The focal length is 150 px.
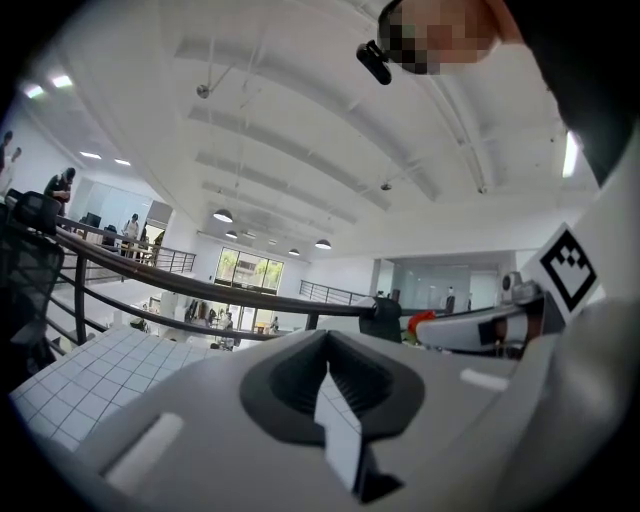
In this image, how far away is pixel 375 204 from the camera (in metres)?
4.06

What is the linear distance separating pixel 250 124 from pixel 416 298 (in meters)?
6.47

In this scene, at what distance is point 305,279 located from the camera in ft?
21.59

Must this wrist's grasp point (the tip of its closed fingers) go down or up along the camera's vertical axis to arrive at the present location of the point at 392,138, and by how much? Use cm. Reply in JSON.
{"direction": "up", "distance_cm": 211.6}

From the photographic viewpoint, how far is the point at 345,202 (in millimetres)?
4536

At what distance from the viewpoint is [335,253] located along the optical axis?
586.5 cm

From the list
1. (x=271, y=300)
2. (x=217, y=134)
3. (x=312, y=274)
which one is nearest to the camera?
(x=271, y=300)

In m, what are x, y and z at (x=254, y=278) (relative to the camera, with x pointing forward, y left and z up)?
(5.754, 2.780, -0.923)

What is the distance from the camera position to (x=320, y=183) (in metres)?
3.87

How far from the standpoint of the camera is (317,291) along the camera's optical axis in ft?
18.64

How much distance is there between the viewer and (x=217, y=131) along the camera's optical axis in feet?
7.57

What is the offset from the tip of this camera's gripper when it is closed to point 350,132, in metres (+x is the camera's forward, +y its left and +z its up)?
(2.126, -0.484, 2.273)

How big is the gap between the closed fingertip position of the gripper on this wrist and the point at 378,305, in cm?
92.4

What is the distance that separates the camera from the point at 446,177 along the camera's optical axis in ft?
8.12

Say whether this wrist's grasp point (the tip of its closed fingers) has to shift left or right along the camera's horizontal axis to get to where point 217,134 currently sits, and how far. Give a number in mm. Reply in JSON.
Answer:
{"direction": "left", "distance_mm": 2360}

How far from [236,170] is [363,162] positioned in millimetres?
3361

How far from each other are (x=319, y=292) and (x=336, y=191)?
3615 millimetres

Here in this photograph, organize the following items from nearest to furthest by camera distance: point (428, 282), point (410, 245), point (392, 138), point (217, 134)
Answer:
point (392, 138)
point (217, 134)
point (410, 245)
point (428, 282)

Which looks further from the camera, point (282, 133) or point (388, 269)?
point (388, 269)

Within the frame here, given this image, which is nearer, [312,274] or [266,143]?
[266,143]

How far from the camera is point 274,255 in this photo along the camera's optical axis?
611.4 cm

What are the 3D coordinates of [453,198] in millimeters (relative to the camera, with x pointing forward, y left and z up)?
(2943, -3273, 1443)

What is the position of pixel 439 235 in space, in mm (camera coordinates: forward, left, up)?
(3087, -2806, 491)

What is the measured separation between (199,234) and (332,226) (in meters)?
5.45

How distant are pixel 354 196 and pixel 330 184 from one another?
79.5 cm

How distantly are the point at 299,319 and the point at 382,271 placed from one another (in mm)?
3352

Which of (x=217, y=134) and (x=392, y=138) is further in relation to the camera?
(x=217, y=134)
